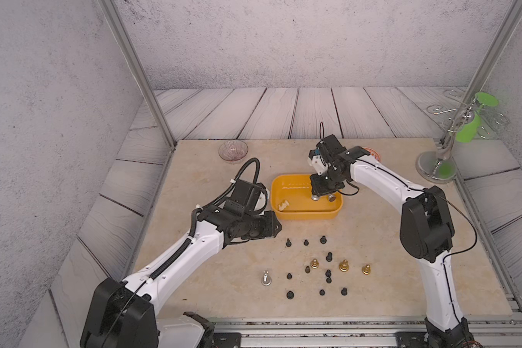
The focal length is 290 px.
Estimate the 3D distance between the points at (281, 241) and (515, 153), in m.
0.778
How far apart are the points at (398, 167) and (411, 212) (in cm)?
62.2
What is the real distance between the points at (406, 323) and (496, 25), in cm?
93.8
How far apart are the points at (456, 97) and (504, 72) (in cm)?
15.4
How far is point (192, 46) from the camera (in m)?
0.956
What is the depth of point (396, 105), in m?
1.148
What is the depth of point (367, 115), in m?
1.181
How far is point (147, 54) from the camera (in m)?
0.972
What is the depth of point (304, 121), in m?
1.198
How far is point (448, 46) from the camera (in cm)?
95.8
